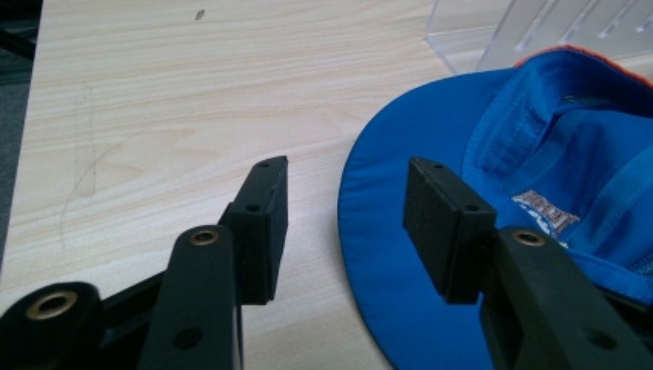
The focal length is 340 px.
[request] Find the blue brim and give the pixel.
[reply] (385, 232)
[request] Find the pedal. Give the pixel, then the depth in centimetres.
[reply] I can't tell, because I don't see any pedal.
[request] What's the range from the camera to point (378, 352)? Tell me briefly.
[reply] Approximately 14.1 cm.
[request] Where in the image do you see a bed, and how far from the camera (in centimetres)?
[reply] I can't spot any bed.
